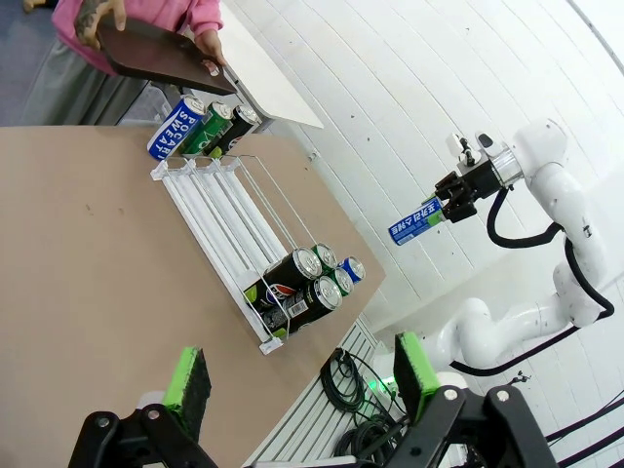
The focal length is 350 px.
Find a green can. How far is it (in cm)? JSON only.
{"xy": [217, 117], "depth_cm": 63.2}
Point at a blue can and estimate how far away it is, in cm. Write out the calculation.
Pixel: (352, 265)
Edges: (345, 258), (362, 278)
Size in pixels = √((362 − 345)² + (278 − 258)²) = 26 px
Actual size ≈ 5.1 cm
Depth = focal length × actual size / size in pixels = 350 × 5.1 / 26 = 68.7 cm
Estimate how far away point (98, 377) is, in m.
0.34
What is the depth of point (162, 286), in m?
0.48
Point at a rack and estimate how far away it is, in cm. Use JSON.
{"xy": [226, 221], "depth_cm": 67.5}
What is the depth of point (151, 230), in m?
0.52
